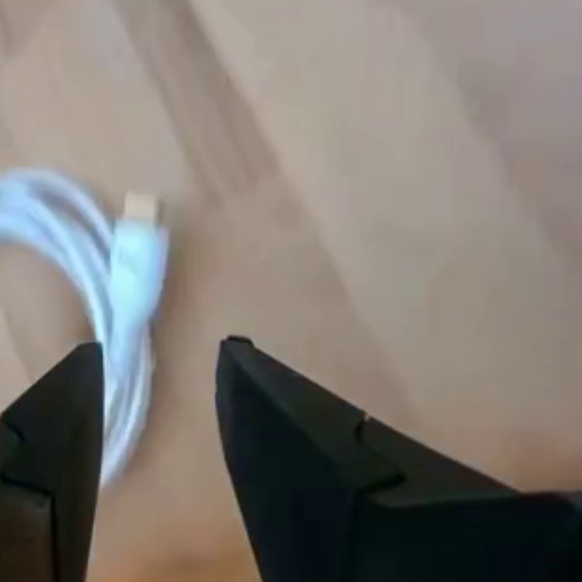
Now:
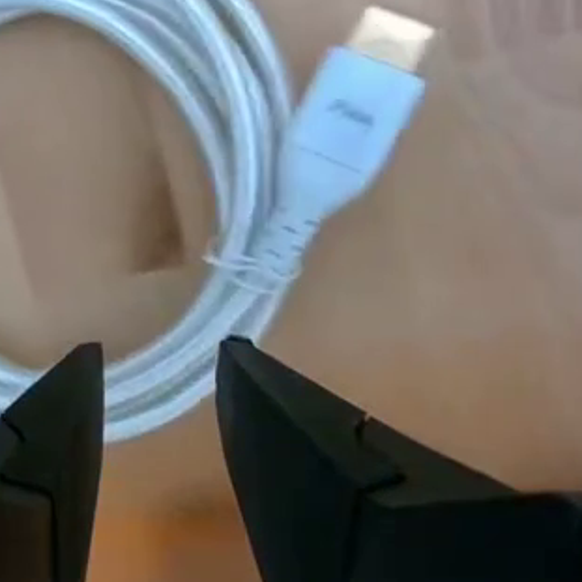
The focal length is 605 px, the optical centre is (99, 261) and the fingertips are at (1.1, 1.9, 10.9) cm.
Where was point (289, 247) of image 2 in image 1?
[128, 339]
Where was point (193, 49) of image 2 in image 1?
[70, 240]
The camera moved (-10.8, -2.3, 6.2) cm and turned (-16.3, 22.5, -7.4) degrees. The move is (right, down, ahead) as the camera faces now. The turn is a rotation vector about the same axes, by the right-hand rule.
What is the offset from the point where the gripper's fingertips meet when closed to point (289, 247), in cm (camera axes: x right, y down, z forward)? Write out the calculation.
Same point in image 1: (128, 339)
Lens distortion: small
Corrected for the turn = (128, 339) rotated by (16.3, -22.5, 7.4) degrees = (-119, 150)
Disparity in x = -119 - 289 = -408 px
Pixels from centre = -119 - 99 = -218 px
Depth = (focal length · move right - pixels from centre · move ahead) / disparity = (605 · (-10.8) - (-218) · 6.2) / (-408) = (-6534 - (-1351.6)) / (-408) = -5182.4 / (-408) = 12.7 cm
Right of the camera = (x - centre x) · depth / focal length = (289 - 99) · 12.7 / 605 = 4.0 cm
Down from the camera = (y - centre y) · depth / focal length = (247 - 261) · 12.7 / 605 = -0.3 cm
Offset = (right, down, depth) - fingertips = (4.0, -0.3, 12.7) - (1.1, 1.9, 10.9) = (2.9, -2.2, 1.8) cm
Between the fingers? no
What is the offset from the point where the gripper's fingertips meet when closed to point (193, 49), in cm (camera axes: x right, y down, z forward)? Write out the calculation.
Same point in image 1: (70, 240)
Lens distortion: small
Corrected for the turn = (70, 240) rotated by (16.3, -22.5, 7.4) degrees = (-181, 25)
Disparity in x = -181 - 193 = -374 px
Pixels from centre = -181 - 99 = -280 px
Depth = (focal length · move right - pixels from centre · move ahead) / disparity = (605 · (-10.8) - (-280) · 6.2) / (-374) = (-6534 - (-1736)) / (-374) = -4798 / (-374) = 12.8 cm
Right of the camera = (x - centre x) · depth / focal length = (193 - 99) · 12.8 / 605 = 2.0 cm
Down from the camera = (y - centre y) · depth / focal length = (49 - 261) · 12.8 / 605 = -4.5 cm
Offset = (right, down, depth) - fingertips = (2.0, -4.5, 12.8) - (1.1, 1.9, 10.9) = (0.9, -6.4, 1.9) cm
Between the fingers? no
